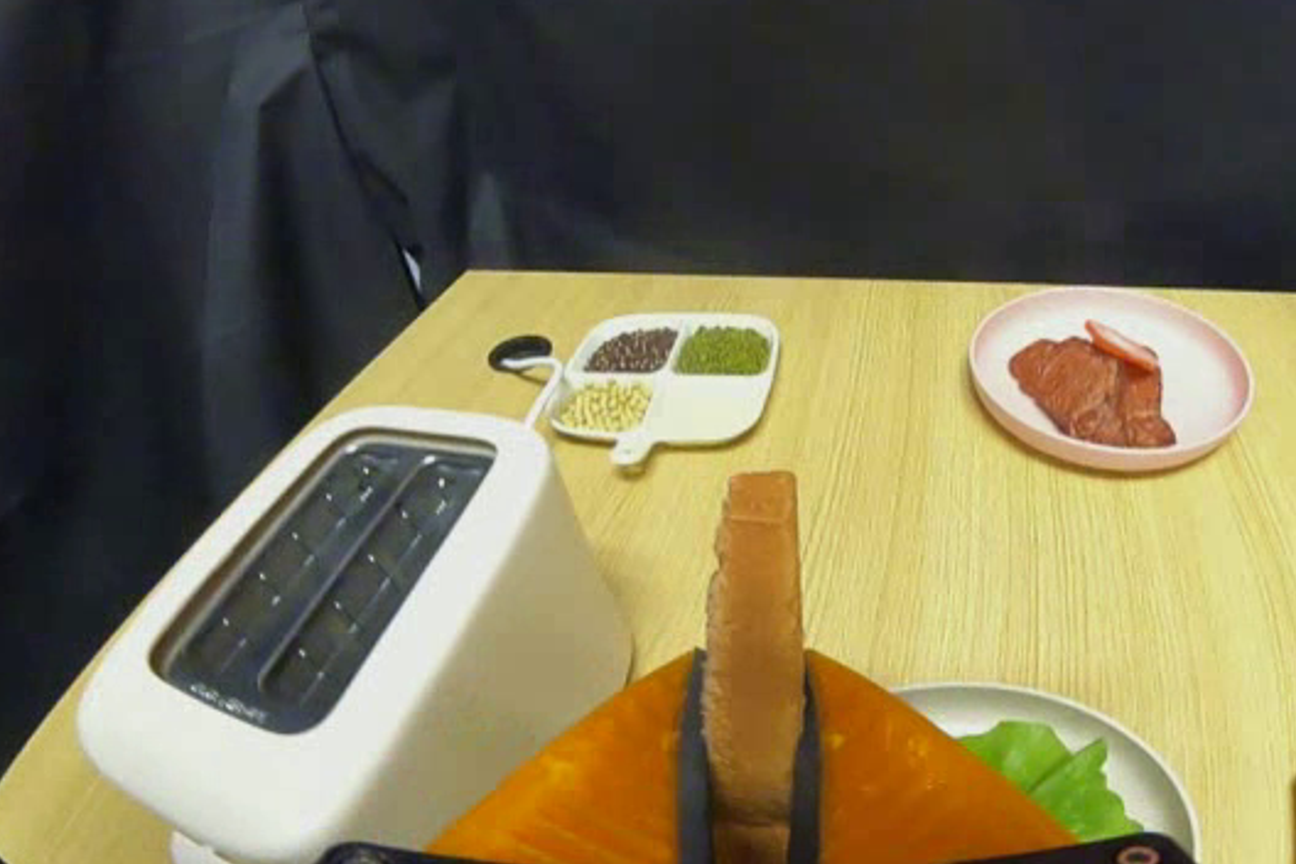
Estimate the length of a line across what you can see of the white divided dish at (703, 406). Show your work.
Physical size ≈ 16.0 cm
Opposite edges: (545, 394), (771, 383)
Size in the image = √((771 − 545)² + (394 − 383)²) = 226 px
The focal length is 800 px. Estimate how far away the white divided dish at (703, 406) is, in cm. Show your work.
Distance = focal length × physical size ÷ size in the image = 800 × 16.0 ÷ 226 = 56.6 cm
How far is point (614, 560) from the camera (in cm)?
42.5
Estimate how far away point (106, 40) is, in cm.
62.6
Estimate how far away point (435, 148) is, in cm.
98.4
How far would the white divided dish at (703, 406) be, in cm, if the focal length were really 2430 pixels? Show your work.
Distance = focal length × physical size ÷ size in the image = 2430 × 16.0 ÷ 226 = 172.0 cm
